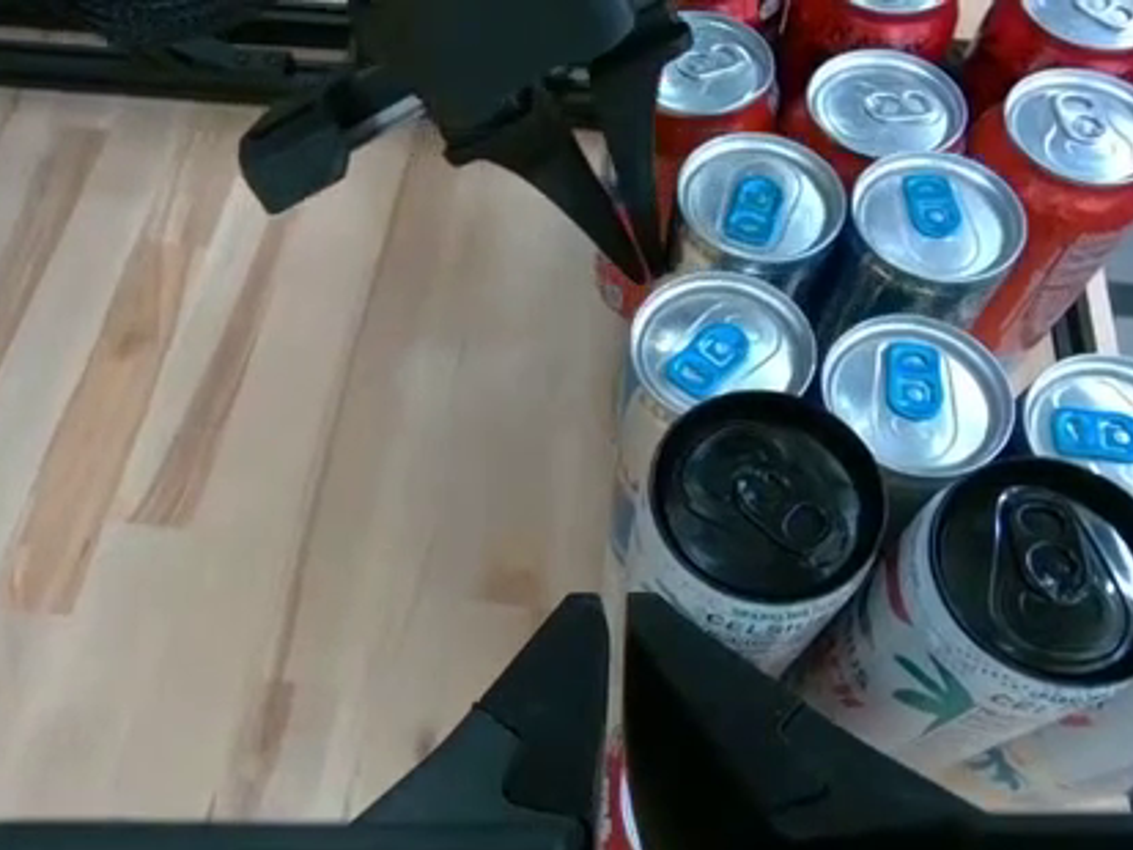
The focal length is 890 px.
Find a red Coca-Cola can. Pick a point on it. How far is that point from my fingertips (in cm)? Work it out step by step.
Where the fingertips would meet: pixel (624, 646), depth ≈ 10.9 cm
Red Coca-Cola can: pixel (1074, 138), depth ≈ 29.9 cm
Forward = object depth - fingertip depth = 29.9 - 10.9 = 19.0 cm
Right of the fingertips ≈ 17.2 cm
Down from the fingertips ≈ -13.9 cm
Total distance = √(forward² + right² + down²) = √(19.0² + 17.2² + (-13.9)²) = 29.2 cm
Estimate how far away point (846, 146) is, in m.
0.298
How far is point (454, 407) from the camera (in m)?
0.455
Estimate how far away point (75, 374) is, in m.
0.468
